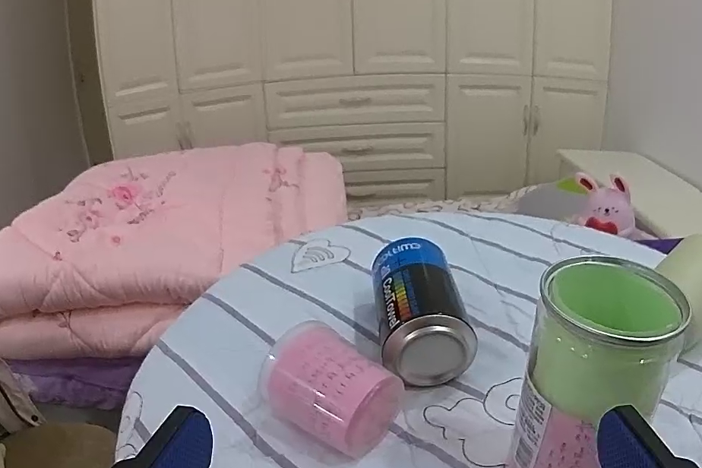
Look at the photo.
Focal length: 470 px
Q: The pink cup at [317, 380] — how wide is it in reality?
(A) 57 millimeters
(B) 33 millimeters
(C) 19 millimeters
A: A
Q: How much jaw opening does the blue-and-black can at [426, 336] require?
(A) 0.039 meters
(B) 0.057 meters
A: B
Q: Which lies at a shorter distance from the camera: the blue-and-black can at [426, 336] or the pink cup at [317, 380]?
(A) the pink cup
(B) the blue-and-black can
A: A
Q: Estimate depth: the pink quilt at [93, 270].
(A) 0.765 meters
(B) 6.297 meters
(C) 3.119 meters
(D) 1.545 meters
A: A
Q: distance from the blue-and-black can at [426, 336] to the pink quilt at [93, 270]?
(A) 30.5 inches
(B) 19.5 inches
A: A
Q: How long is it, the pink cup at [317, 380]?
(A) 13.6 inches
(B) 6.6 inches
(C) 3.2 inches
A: C
